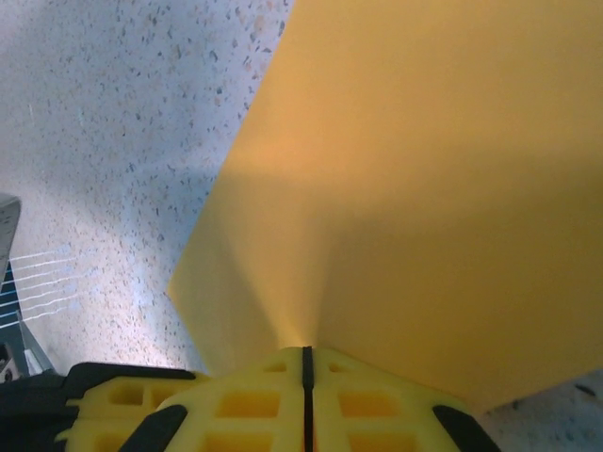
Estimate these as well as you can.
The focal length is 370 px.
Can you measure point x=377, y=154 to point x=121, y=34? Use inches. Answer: Approximately 5.5 inches.
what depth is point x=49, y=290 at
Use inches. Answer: Approximately 15.2 inches.
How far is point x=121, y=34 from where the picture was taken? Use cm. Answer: Approximately 15.7 centimetres.
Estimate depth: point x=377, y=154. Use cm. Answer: Approximately 8.1 centimetres.
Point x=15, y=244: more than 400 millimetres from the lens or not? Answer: Yes.
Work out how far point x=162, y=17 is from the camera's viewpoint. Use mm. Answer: Approximately 132 millimetres.
